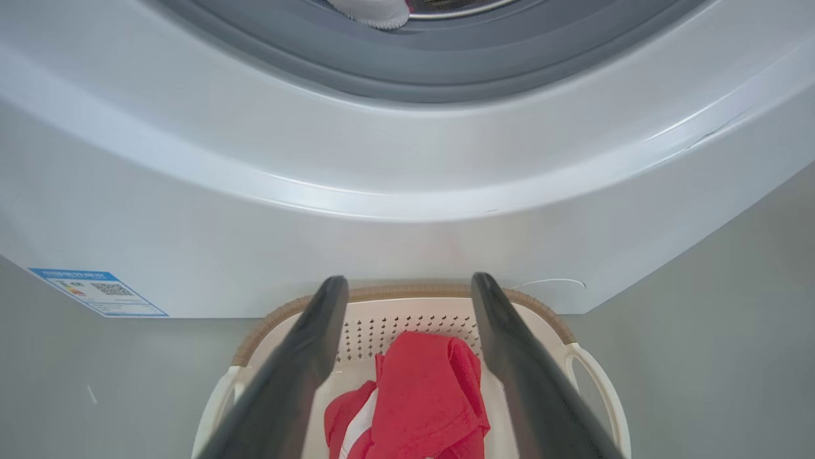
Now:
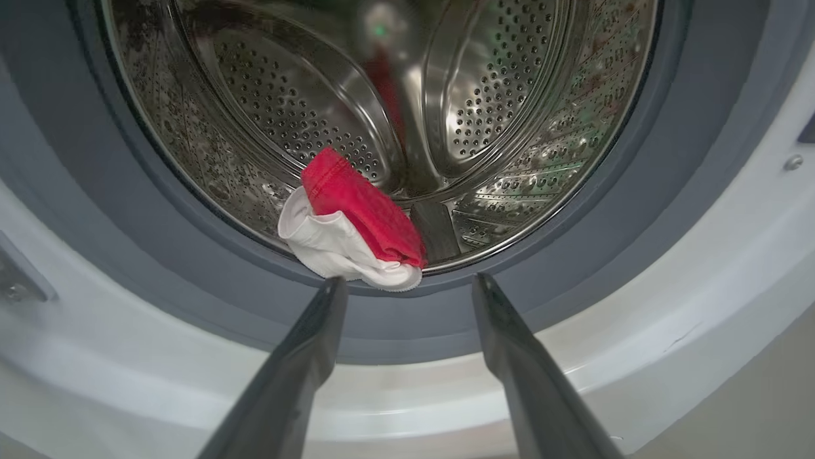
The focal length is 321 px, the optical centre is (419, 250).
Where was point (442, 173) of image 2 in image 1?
out of view
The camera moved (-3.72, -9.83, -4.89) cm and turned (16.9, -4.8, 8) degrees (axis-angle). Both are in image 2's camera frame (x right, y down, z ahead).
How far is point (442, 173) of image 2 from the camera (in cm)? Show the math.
In image 1: out of view, so can't triangulate
Depth ≈ 47.3 cm
